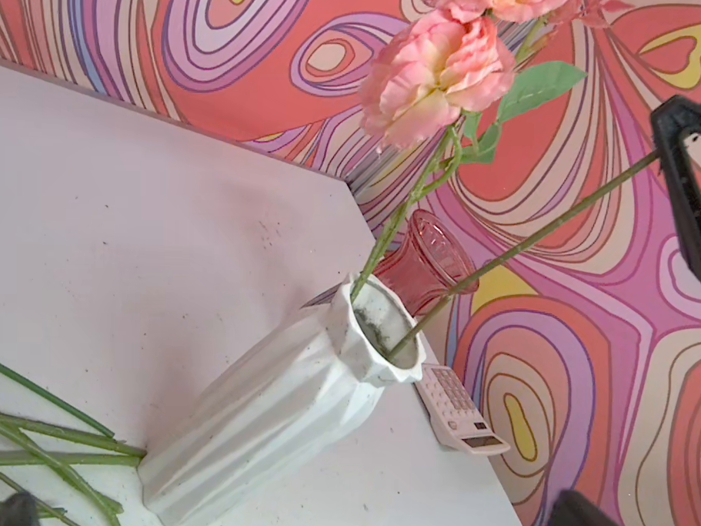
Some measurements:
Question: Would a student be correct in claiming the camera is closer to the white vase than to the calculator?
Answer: yes

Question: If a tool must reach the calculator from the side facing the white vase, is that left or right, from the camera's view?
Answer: left

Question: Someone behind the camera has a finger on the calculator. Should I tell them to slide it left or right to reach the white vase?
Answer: left

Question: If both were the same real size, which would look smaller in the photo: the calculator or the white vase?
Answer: the calculator

